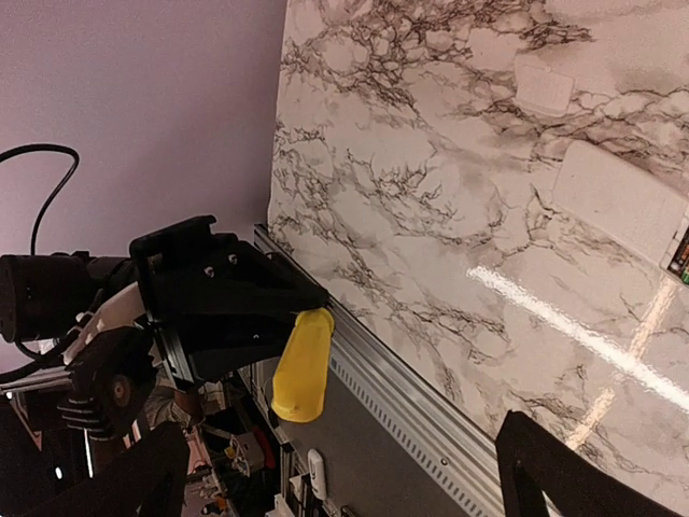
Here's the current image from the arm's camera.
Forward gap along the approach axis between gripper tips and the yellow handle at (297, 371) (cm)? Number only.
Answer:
3.3
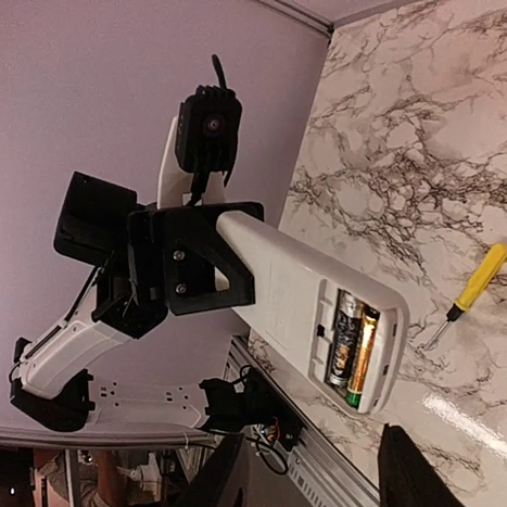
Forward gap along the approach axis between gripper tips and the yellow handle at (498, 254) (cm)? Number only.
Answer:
24.7
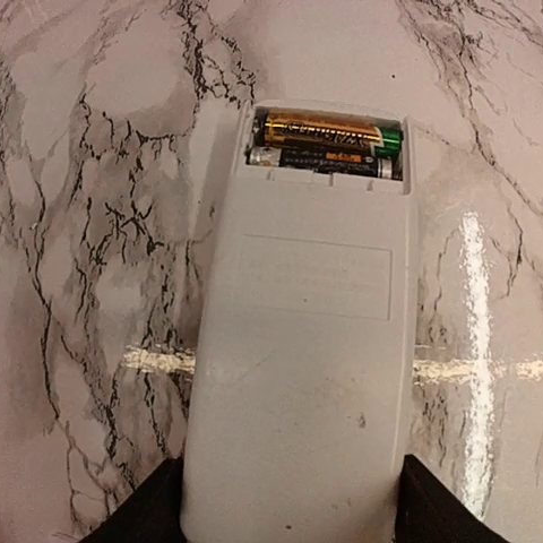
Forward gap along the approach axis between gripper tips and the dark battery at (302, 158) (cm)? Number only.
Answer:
4.7
